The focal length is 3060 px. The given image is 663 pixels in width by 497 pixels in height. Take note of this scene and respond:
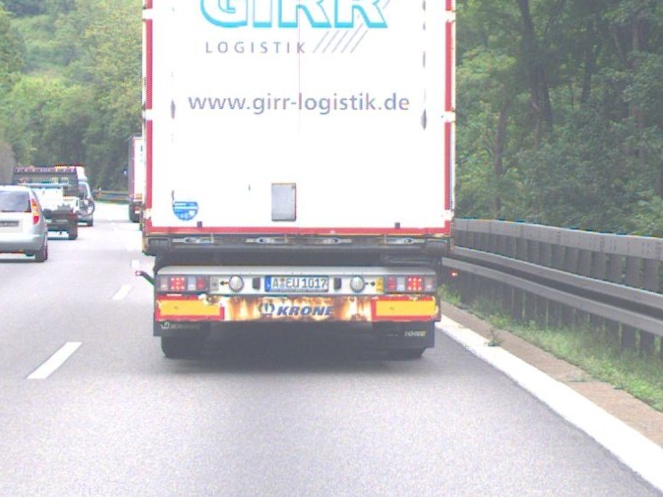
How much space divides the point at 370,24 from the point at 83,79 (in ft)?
7.58

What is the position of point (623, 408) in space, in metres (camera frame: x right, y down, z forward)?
(2.11, 1.15, 22.01)

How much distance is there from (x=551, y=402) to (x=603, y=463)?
16.9 feet

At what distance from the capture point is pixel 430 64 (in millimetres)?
24209

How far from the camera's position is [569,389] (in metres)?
24.6

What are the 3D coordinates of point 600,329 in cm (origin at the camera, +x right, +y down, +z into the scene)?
(281, 84, 3183)

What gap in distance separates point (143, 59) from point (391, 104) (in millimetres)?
2000

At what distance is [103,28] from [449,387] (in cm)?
397

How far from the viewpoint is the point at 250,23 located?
24206mm

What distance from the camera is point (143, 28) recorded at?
24.2 m

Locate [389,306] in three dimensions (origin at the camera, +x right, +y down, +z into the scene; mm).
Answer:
(467, 463, 24472)

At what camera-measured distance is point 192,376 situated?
26317 millimetres

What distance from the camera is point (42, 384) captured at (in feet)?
82.1

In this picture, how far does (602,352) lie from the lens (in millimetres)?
28399

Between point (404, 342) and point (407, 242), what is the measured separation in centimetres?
203

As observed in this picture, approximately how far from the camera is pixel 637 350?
28471 mm

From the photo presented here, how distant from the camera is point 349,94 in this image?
24.2m

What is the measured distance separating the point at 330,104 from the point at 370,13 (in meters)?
0.78
